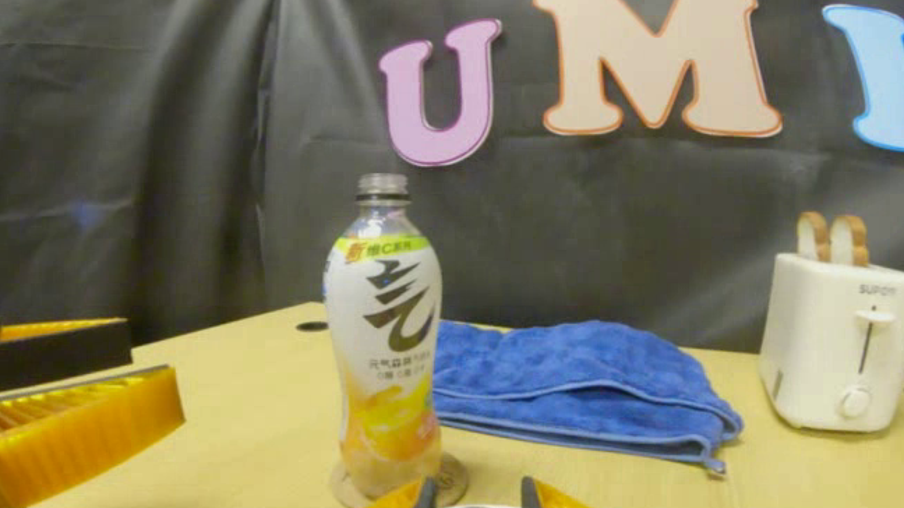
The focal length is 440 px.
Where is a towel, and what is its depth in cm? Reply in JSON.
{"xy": [578, 384], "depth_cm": 35.9}
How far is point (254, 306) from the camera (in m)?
1.028
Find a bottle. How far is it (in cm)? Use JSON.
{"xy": [381, 349], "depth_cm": 20.7}
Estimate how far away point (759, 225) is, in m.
0.557
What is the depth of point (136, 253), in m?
0.743
